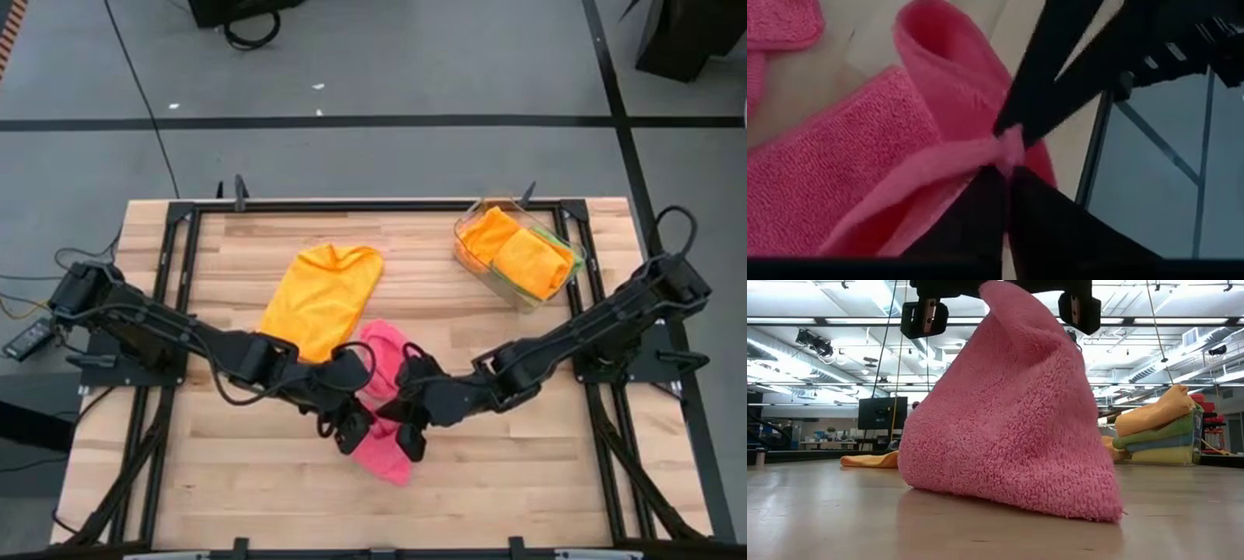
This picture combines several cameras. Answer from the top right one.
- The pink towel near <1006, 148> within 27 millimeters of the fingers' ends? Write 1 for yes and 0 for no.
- 1
